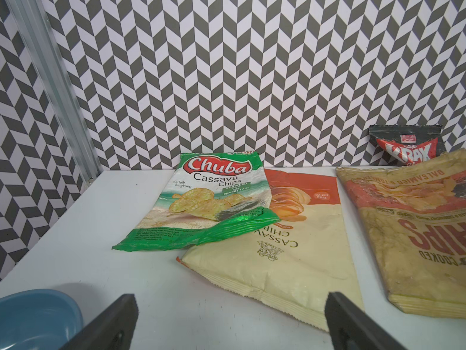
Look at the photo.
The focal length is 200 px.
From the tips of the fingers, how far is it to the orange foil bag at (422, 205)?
About 42.4 cm.
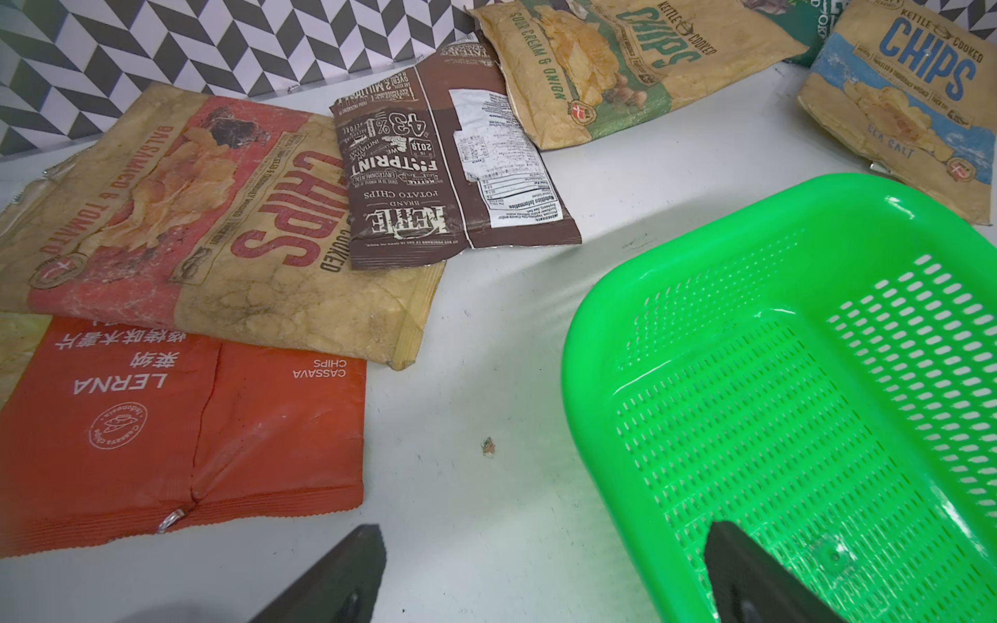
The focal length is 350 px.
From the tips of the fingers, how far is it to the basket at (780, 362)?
About 25.9 cm.
